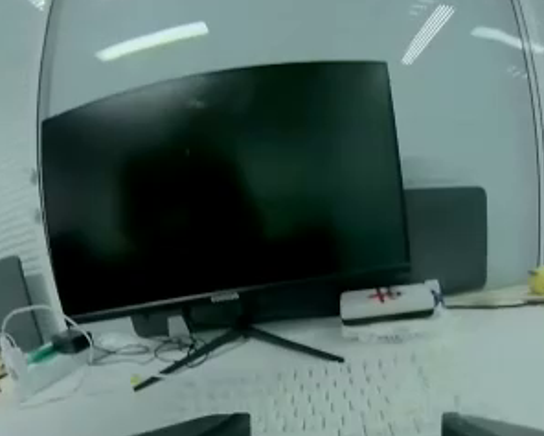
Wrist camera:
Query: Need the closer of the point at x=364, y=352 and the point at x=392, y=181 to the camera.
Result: The point at x=364, y=352.
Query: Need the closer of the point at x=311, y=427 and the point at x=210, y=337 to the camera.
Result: The point at x=311, y=427.
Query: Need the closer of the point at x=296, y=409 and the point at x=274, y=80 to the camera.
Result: The point at x=296, y=409.
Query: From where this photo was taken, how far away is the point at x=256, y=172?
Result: Approx. 44.4 centimeters.
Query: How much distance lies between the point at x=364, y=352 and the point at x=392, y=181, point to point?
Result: Approx. 28.1 centimeters.
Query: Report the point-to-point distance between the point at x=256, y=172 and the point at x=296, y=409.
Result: Approx. 33.5 centimeters.
